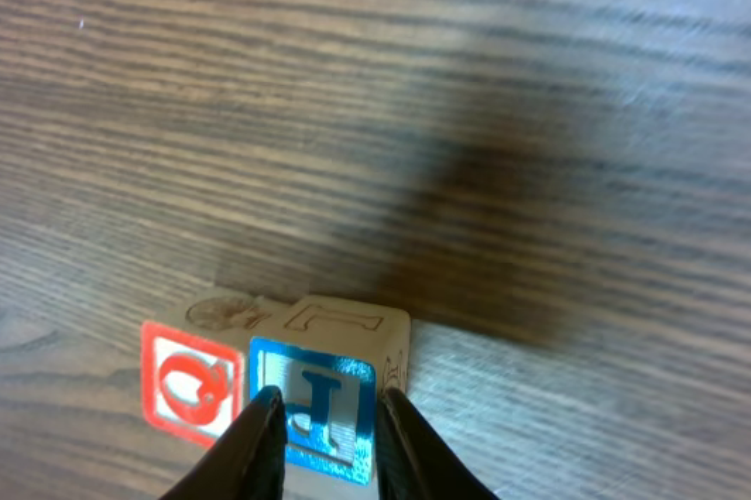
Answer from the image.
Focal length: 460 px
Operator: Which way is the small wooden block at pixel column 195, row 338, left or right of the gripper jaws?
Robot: I'd say left.
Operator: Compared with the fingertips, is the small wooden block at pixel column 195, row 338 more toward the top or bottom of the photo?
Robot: The small wooden block at pixel column 195, row 338 is closer to the top edge than the fingertips.
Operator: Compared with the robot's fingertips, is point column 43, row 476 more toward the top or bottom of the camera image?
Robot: Point column 43, row 476 is closer to the bottom edge than the robot's fingertips.
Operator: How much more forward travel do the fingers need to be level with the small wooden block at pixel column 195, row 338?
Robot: Looks like 0.016 metres.
